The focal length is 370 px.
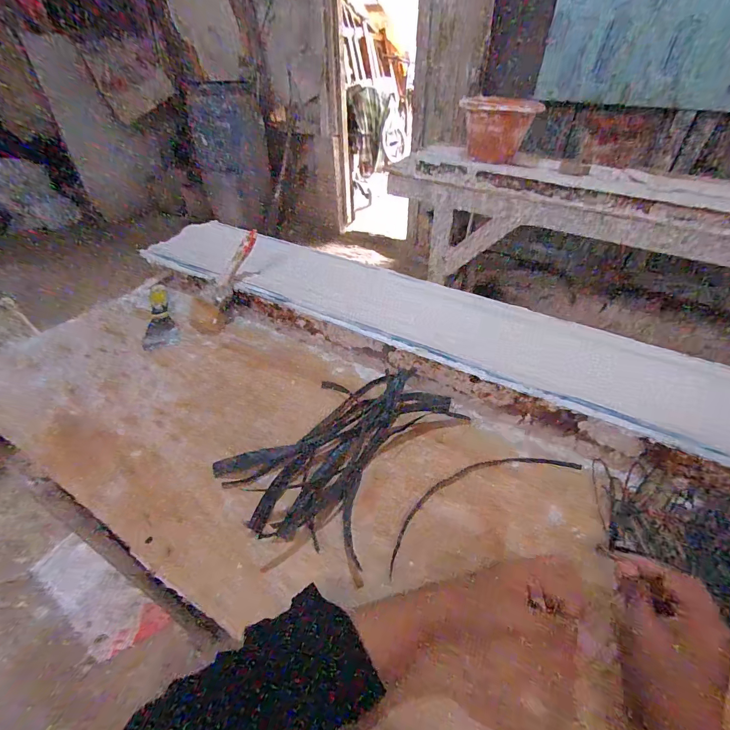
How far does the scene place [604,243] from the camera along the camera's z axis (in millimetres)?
1203

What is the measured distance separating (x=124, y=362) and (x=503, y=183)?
48.71 inches

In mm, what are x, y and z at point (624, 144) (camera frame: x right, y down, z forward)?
(913, -778, 1332)

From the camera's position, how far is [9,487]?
43.3cm

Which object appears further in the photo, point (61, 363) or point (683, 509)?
point (61, 363)

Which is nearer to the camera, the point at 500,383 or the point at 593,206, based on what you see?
the point at 500,383

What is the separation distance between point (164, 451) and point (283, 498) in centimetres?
17.3

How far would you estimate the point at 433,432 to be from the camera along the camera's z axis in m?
0.50

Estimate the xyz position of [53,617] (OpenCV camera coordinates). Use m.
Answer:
(-0.273, 0.222, 0.324)

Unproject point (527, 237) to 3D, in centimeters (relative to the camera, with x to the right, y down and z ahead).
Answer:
(55.5, -43.5, 128.9)

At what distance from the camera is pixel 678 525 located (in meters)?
0.40

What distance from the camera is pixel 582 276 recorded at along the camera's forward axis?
1.31m

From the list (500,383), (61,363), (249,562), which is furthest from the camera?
(61,363)

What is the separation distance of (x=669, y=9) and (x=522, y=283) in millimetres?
1294

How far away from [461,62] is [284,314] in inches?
74.02

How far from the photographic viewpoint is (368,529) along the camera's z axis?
0.40 meters

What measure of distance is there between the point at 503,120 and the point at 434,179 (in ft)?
0.91

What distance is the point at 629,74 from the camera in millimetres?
1697

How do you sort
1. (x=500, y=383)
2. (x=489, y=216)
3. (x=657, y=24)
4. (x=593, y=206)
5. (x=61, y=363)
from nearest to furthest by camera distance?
(x=500, y=383)
(x=61, y=363)
(x=593, y=206)
(x=489, y=216)
(x=657, y=24)

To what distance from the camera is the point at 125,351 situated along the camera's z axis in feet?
2.03

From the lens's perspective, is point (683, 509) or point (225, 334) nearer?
point (683, 509)

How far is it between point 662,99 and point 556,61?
1.625 ft

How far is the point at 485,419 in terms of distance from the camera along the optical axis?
0.52m
